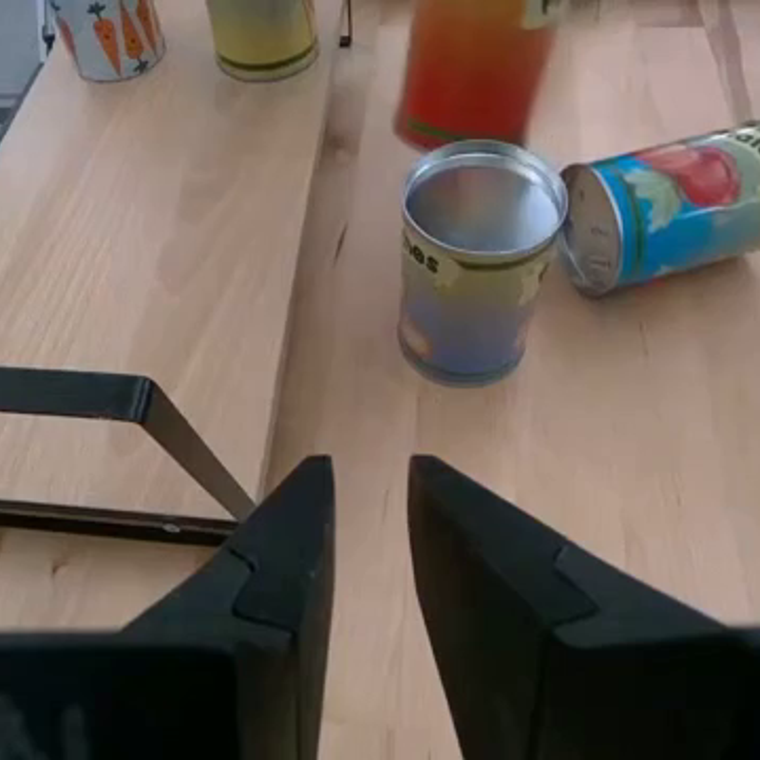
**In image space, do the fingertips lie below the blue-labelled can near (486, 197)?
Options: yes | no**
yes

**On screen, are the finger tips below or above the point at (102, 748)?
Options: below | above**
above

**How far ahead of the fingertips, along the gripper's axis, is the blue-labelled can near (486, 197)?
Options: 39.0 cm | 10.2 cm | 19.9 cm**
19.9 cm

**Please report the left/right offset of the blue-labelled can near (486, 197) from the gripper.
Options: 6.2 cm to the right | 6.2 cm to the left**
6.2 cm to the right

